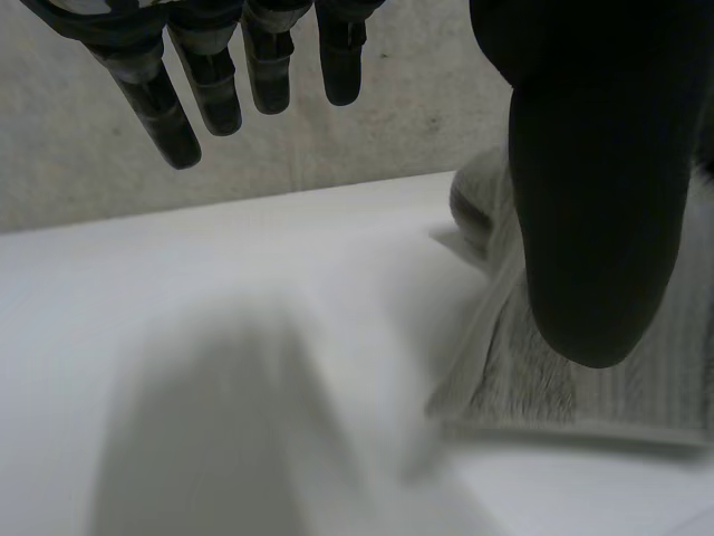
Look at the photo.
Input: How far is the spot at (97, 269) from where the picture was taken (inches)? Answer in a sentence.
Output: Relative to the camera, the spot at (97, 269) sits at a depth of 16.5 in.
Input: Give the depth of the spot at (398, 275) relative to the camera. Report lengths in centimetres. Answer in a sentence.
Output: The distance from the camera to the spot at (398, 275) is 41.9 cm.
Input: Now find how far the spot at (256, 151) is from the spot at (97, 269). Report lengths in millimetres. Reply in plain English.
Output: Straight-line distance, the spot at (97, 269) to the spot at (256, 151): 247 mm.
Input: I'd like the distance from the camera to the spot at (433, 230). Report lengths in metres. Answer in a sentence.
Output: Relative to the camera, the spot at (433, 230) sits at a depth of 0.493 m.
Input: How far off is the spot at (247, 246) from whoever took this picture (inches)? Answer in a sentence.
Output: The spot at (247, 246) lies at roughly 17.9 in from the camera.
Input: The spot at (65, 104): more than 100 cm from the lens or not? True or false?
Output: False
